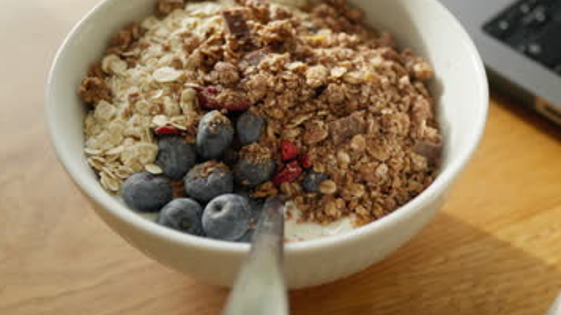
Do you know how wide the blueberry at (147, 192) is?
16 millimeters

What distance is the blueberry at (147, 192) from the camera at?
329 millimeters

